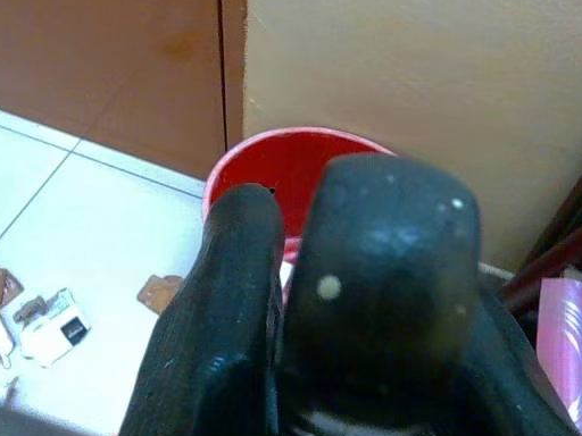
<question>What's the distance to the surface at (242, 147) from the camera position? Roughly is fine.</question>
<answer>About 557 mm</answer>
<question>If I'm looking through this camera, how far away is the surface at (16, 192)? Roughly is fine.</question>
<answer>About 861 mm</answer>
<question>What's the camera depth reading for the surface at (104, 338)? Roughly is fine.</question>
<answer>About 723 mm</answer>
<question>Which is nearer to the camera, would you say: the surface at (298, 5) or the surface at (91, 250)?</question>
<answer>The surface at (298, 5)</answer>
<question>is the surface at (546, 198) more distant from the lens than the surface at (97, 379)
Reply YES or NO.</question>
<answer>NO</answer>
